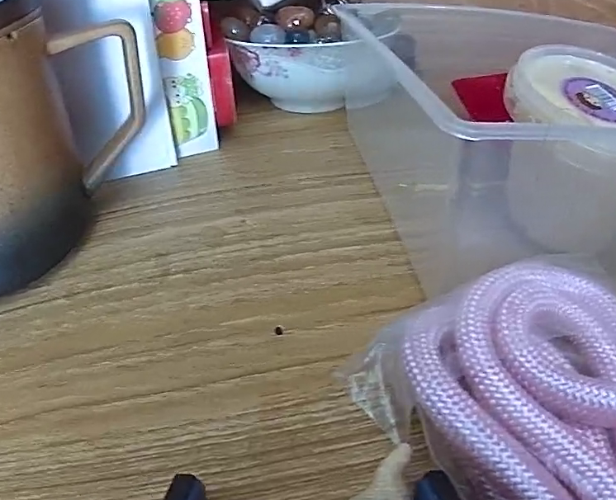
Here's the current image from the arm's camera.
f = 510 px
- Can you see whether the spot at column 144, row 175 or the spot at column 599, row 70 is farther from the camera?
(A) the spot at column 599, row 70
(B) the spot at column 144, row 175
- B
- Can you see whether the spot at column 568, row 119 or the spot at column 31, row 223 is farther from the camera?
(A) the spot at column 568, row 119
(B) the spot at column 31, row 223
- B
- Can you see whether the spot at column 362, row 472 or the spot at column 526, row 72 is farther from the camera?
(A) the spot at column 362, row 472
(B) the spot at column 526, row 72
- B
